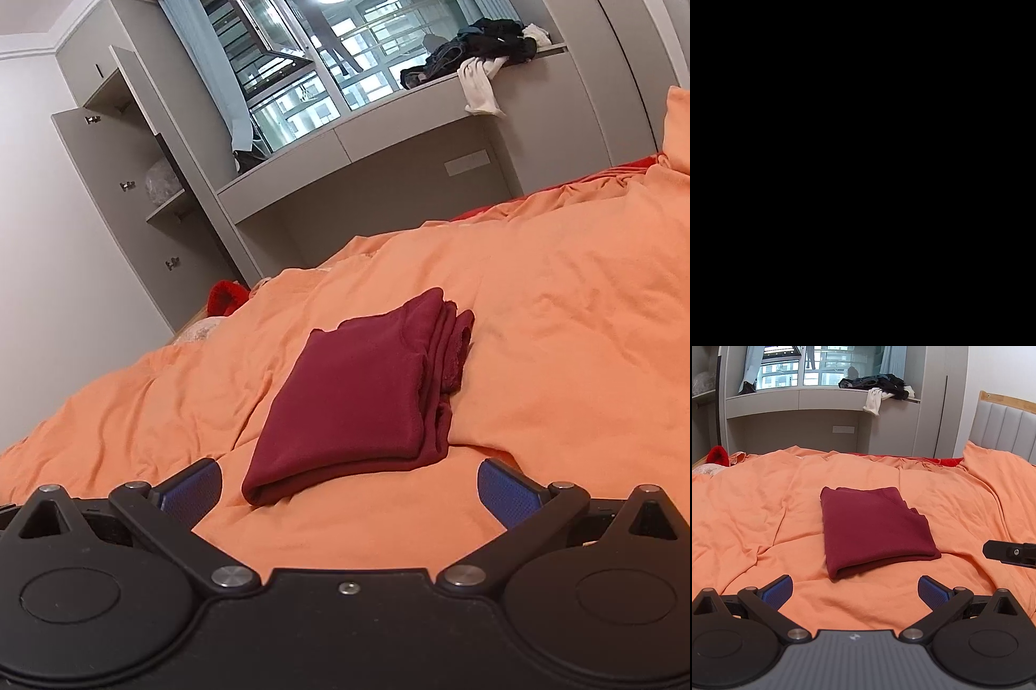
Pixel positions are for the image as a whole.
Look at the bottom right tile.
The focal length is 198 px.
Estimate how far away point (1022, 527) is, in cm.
46.7
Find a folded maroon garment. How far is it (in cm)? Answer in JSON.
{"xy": [875, 529], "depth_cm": 37.3}
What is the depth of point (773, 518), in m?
0.46
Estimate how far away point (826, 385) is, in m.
1.91
